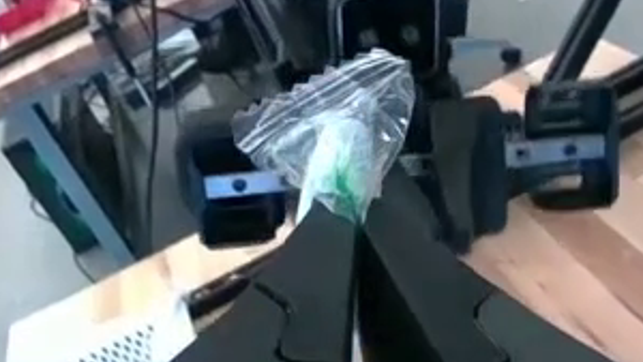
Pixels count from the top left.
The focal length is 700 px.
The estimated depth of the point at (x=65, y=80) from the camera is 1.489 m.
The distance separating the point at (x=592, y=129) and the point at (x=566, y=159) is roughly 0.017 m.
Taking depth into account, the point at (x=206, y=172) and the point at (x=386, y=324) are 0.229 m apart.
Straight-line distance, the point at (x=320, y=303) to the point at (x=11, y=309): 2.481 m.
